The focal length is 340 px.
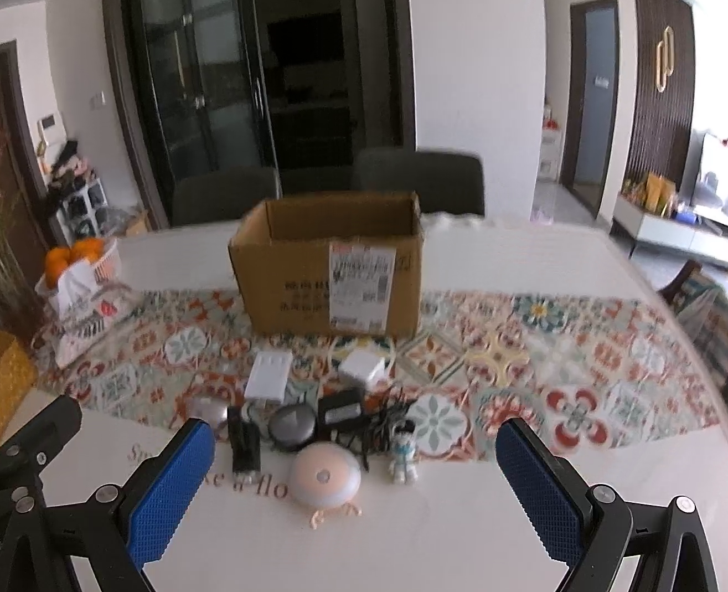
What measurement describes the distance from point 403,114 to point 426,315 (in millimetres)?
1201

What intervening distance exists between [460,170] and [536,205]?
2294 mm

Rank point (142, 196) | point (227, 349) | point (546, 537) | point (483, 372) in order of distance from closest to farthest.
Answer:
point (546, 537) < point (483, 372) < point (227, 349) < point (142, 196)

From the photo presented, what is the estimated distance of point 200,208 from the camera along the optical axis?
890 millimetres

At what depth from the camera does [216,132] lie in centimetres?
157.9

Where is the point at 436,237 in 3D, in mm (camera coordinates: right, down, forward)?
(151, -124, 697)

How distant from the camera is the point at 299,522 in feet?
0.890

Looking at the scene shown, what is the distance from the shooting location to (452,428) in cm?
34.9

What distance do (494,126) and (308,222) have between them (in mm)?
1267

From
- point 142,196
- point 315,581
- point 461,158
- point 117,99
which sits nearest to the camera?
point 315,581

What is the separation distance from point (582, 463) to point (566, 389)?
10.7 cm

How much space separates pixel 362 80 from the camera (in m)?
1.467

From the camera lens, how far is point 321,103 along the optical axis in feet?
9.937

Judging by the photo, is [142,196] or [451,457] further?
[142,196]

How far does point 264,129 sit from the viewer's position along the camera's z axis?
154.2cm

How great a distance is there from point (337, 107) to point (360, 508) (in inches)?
136.60

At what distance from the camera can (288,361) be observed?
0.419 meters

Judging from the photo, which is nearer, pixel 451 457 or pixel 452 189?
pixel 451 457

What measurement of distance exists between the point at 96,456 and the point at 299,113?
11.422ft

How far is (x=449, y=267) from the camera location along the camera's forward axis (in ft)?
1.977

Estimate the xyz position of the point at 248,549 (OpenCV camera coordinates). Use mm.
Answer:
(-109, 239, 245)

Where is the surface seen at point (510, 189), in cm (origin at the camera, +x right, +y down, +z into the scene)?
(72.0, -53.5, 152.7)

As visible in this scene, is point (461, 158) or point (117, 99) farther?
point (117, 99)
